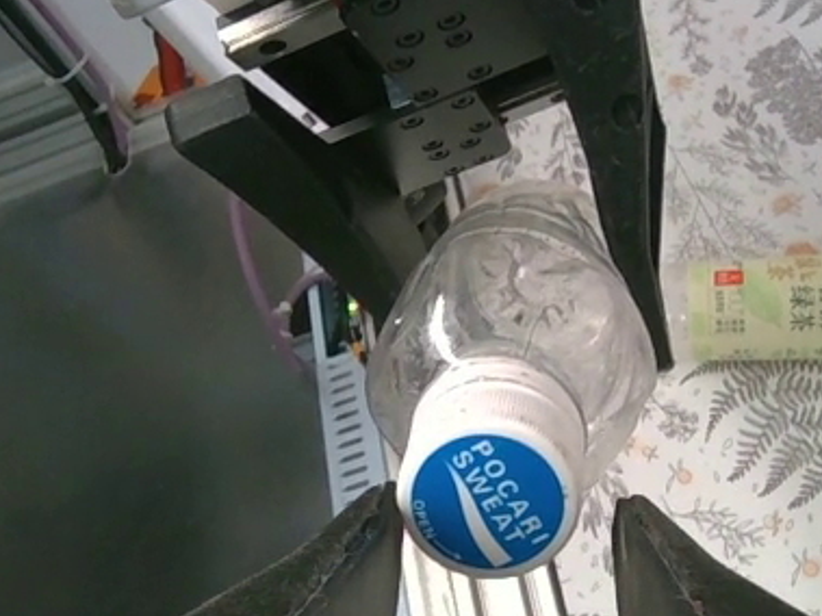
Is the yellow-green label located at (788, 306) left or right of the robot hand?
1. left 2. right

2.

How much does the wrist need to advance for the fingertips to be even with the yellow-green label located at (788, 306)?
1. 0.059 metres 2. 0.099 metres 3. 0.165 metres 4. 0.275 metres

4.

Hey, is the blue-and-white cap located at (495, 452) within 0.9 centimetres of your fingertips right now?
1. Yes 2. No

2.

